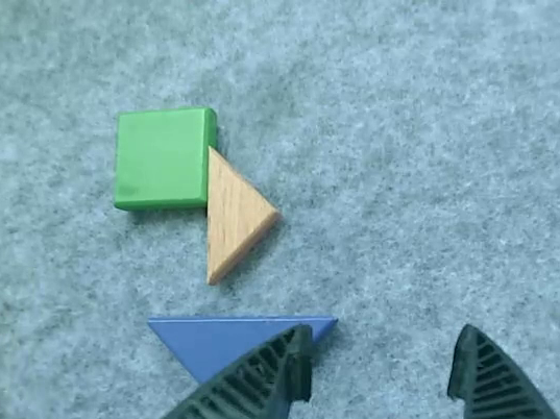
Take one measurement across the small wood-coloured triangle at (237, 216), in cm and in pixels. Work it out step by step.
Real span ≈ 2.5 cm
Endpoints: (208, 216), (280, 216)
Span in the image = 280 - 208 = 72 px
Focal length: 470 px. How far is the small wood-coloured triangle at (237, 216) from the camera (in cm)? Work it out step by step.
Depth = focal length * real span / span in the image = 470 * 2.5 / 72 = 16.3 cm
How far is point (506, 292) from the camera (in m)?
0.15
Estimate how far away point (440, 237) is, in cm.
15.9
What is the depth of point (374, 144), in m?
0.17
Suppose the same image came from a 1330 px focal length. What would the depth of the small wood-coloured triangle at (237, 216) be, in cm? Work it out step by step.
Depth = focal length * real span / span in the image = 1330 * 2.5 / 72 = 46.2 cm
